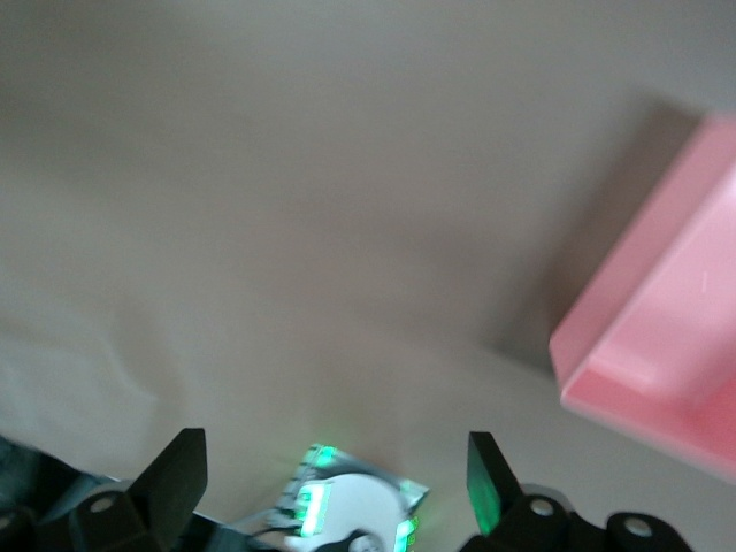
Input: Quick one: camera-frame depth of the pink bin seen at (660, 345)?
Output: ~549 millimetres
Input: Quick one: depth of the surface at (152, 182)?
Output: ~536 millimetres
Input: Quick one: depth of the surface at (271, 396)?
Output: ~650 millimetres
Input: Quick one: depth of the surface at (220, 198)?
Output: ~535 millimetres
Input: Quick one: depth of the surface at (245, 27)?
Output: ~456 millimetres
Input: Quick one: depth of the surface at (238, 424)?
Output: ~681 millimetres
